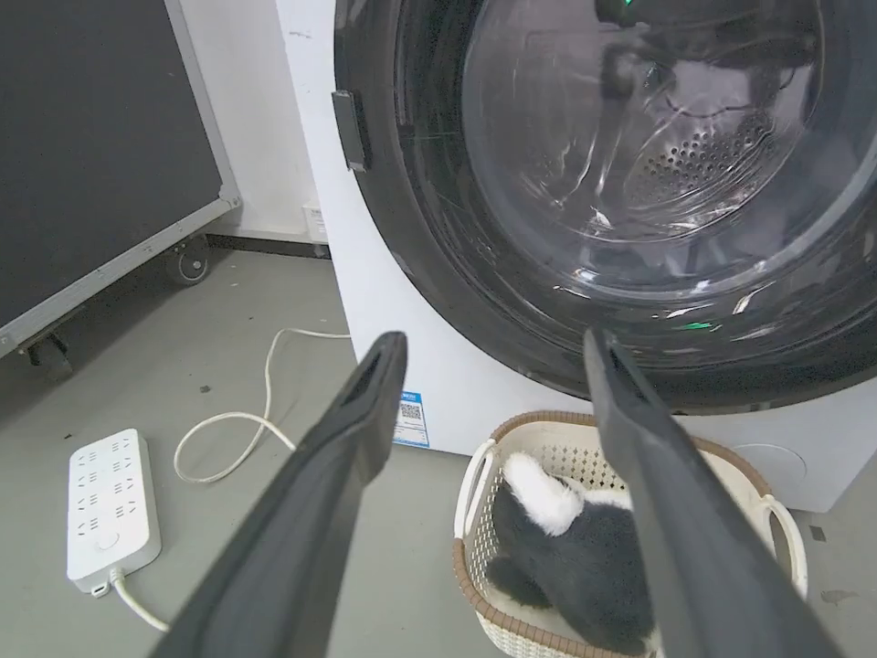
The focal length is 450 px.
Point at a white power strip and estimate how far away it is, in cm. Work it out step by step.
Position in the image: (114, 535)
Endpoints: (68, 519), (154, 506)
Size in the image = √((154 - 68)² + (519 - 506)²) = 87 px
Actual size ≈ 11.2 cm
Distance = focal length × actual size / size in the image = 450 × 11.2 / 87 = 57.9 cm
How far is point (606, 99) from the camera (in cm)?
36.4
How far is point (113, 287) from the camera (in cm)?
109.9
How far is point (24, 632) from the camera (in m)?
0.47
